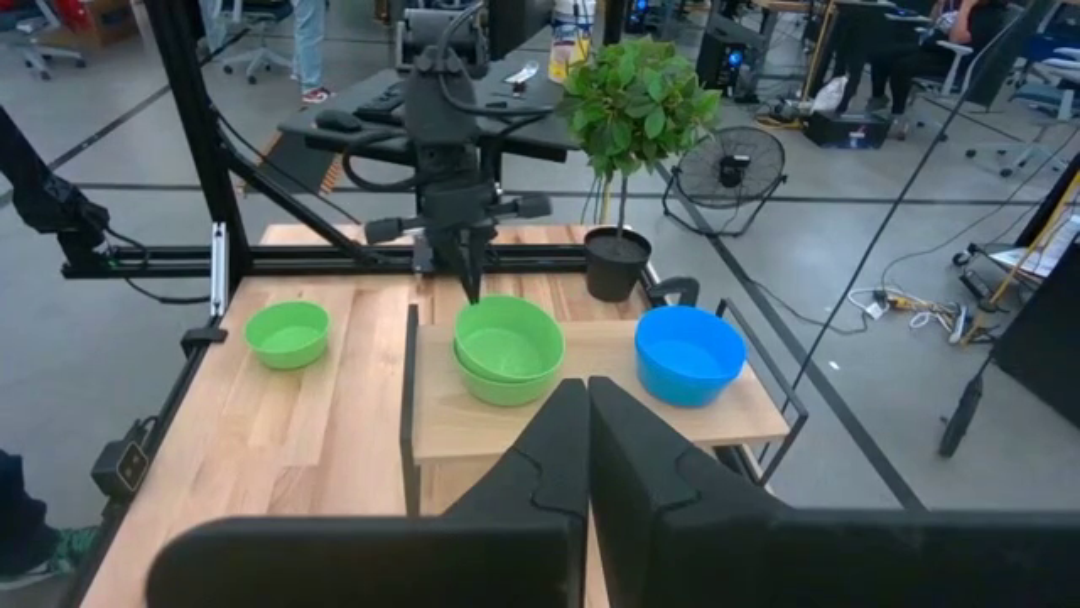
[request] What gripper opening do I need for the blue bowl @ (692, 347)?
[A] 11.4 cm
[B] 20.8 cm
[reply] A
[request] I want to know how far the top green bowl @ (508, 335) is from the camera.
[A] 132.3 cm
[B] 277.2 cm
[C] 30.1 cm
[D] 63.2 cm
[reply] D
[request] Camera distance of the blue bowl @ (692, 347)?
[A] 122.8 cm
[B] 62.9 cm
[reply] B
